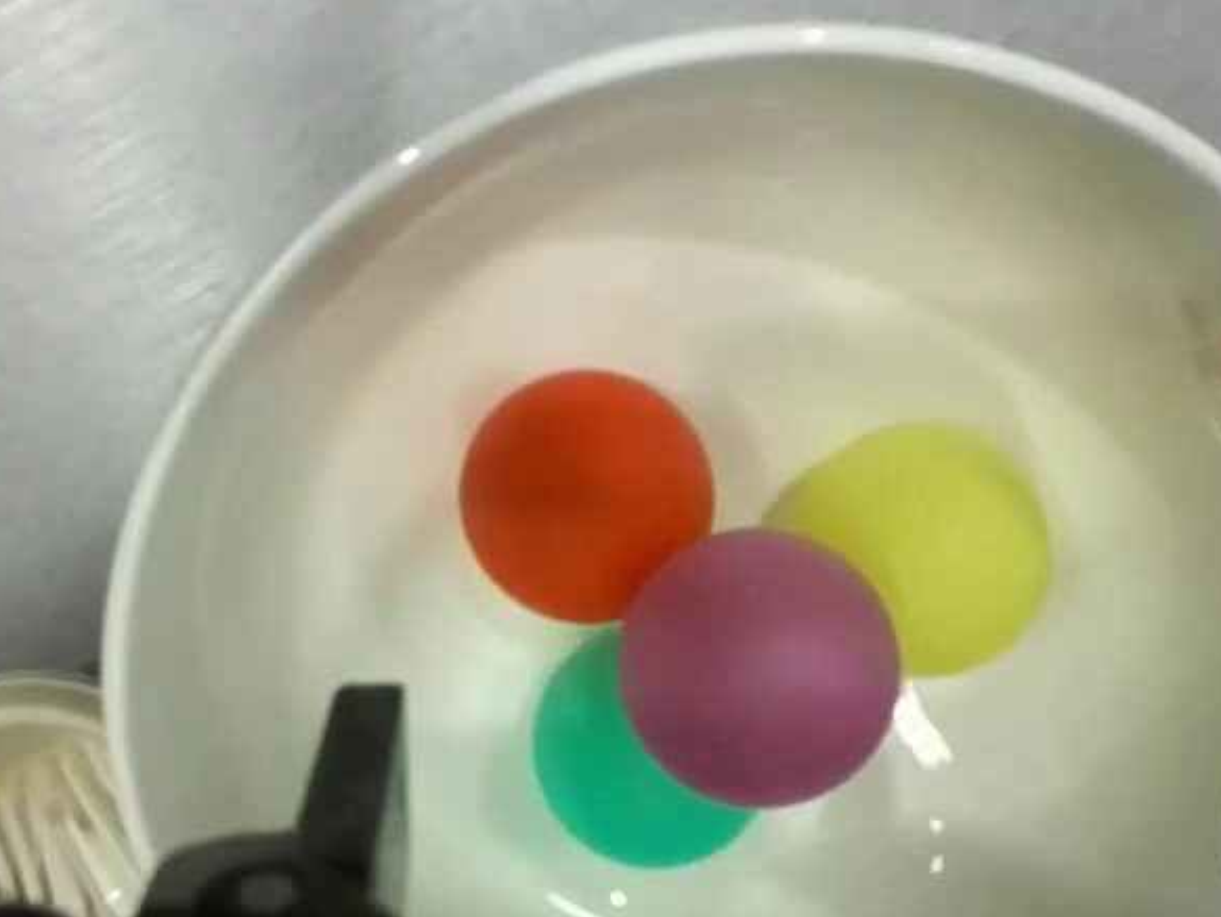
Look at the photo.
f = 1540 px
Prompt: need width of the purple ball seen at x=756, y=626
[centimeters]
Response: 4 cm.

